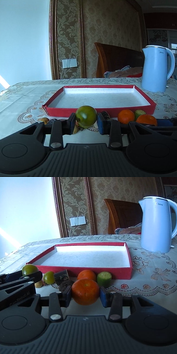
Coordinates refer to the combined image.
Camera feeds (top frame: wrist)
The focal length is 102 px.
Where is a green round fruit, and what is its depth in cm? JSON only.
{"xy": [86, 117], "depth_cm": 13.9}
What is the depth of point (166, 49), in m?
0.365
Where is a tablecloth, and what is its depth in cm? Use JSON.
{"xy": [12, 109], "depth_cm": 31.2}
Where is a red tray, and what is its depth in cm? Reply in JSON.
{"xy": [112, 112], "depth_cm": 24.6}
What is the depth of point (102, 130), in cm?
10.3
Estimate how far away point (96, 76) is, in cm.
139.8
